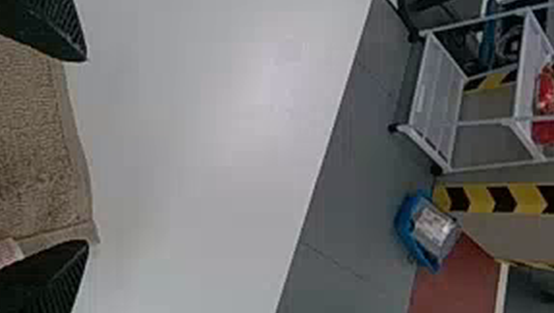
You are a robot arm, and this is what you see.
In camera coordinates, pixel (149, 126) has a depth of 26.3cm.
In camera coordinates, pixel (383, 310) has a depth of 175.2cm.
In camera coordinates, pixel (120, 207) has a depth of 24.6cm.
In camera coordinates, pixel (275, 55) has a depth of 33.8cm.
In camera coordinates, pixel (435, 105) has a depth of 197.5cm.
In camera coordinates, pixel (246, 153) has a depth of 31.1cm.
The estimated depth of pixel (49, 66) from the camera is 22.2cm.
The straight-line distance between pixel (383, 310) and pixel (149, 126) is 170.0cm.
